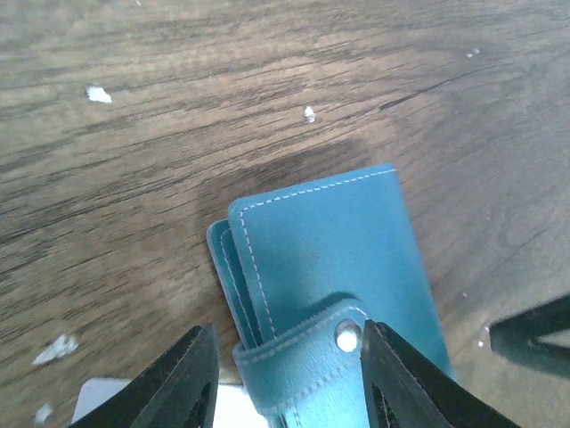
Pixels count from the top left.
Operator: How far apart are point (328,250) and point (526,212) in real space, point to point?
Robot: 15.9 cm
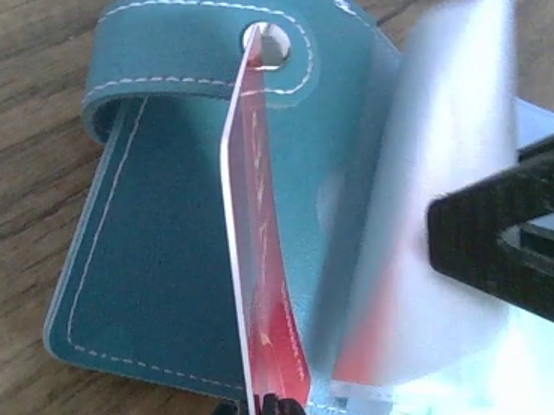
Operator: How far apart are point (160,80) and point (188,275) in real space, point to point?
Robot: 4.0 cm
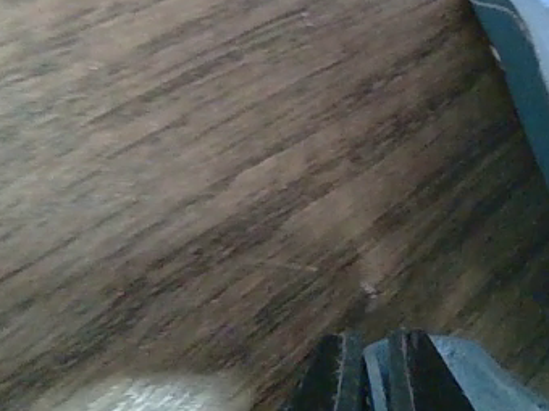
Operator: How far apart are point (393,339) and point (199,405) in real space, point to point?
Robot: 2.8 cm
